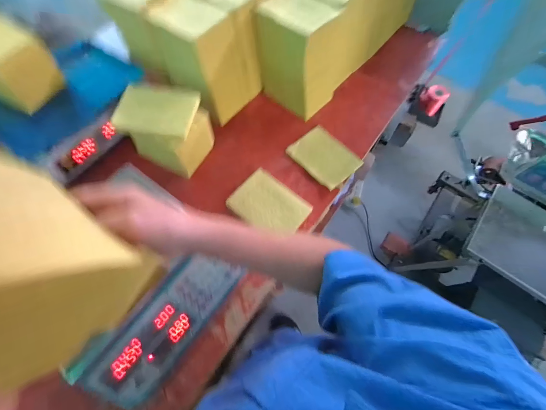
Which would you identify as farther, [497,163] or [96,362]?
[497,163]

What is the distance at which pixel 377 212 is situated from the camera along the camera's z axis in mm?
1652

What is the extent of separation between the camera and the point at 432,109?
1605mm

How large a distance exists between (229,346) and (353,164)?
0.49m

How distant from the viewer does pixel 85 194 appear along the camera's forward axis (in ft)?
0.86

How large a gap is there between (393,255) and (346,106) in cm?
78.3

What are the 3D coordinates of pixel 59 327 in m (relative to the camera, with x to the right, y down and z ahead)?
(-0.248, 0.142, 0.292)

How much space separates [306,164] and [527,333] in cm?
105.1

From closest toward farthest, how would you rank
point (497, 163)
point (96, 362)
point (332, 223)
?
point (96, 362)
point (497, 163)
point (332, 223)

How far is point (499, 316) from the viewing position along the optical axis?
38.73 inches

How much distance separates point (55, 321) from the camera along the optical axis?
288 millimetres

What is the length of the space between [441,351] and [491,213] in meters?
0.95

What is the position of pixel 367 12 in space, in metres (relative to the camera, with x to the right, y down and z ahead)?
(0.238, -0.487, 0.638)

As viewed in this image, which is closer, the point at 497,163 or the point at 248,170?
the point at 248,170

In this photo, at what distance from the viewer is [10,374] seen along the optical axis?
0.771ft

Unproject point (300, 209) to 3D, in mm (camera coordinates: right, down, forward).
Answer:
(62, 9, 564)

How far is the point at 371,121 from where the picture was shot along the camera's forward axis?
0.67 m

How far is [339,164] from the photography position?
62.5 centimetres

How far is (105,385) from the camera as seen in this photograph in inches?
15.41

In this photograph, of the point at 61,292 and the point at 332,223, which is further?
the point at 332,223

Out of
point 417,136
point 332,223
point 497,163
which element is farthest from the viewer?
point 417,136

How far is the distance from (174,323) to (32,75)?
0.60 metres

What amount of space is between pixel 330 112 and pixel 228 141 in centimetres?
31.8
